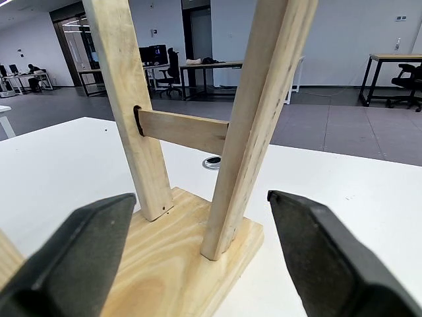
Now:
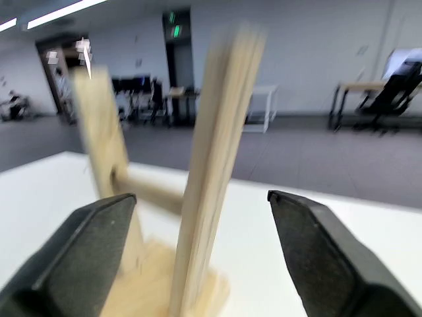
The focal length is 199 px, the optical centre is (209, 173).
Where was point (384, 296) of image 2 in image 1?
on the gripper
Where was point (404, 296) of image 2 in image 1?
on the gripper
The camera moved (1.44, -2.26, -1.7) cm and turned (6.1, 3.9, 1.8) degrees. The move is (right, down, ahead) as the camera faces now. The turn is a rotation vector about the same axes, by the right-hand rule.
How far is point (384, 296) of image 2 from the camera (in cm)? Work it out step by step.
Same point in image 1: it moves with the camera, so can't triangulate
Depth ~ 4.8 cm
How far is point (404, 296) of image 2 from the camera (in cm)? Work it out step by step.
Same point in image 1: it moves with the camera, so can't triangulate
Depth ~ 4.5 cm
